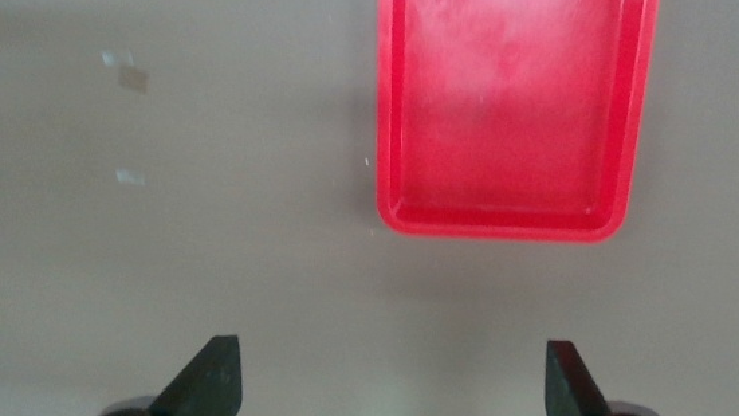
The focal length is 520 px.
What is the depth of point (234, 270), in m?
0.61
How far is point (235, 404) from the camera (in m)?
0.15
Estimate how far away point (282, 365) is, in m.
0.65
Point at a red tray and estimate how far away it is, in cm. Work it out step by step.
Position in the image: (519, 4)
Opposite edges: (378, 63), (646, 74)
Apparent size = sqrt((646 - 378)^2 + (74 - 63)^2) = 268 px
Actual size: about 25.9 cm
Depth = focal length * actual size / apparent size = 520 * 25.9 / 268 = 50.3 cm
